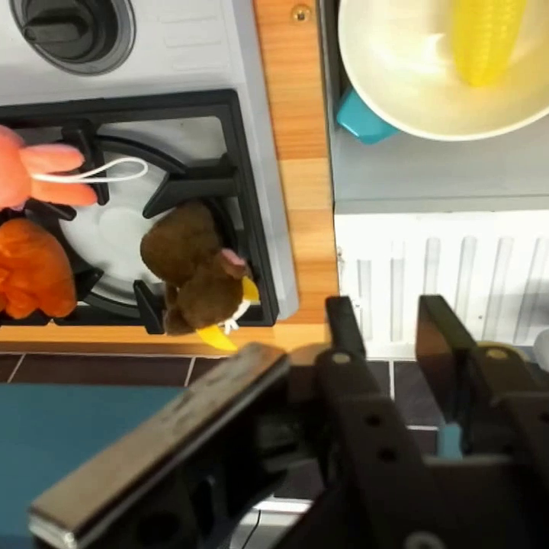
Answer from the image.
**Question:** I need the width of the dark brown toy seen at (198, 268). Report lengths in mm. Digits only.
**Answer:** 38

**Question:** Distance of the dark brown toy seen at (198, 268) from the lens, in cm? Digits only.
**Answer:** 25.3

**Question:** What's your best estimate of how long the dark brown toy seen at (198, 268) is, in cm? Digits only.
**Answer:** 5.6

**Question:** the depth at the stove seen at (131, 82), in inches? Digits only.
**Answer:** 9.3

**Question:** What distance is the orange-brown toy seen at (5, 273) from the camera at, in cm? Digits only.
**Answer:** 26.2

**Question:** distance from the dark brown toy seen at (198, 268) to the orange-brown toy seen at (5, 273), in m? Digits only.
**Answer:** 0.092

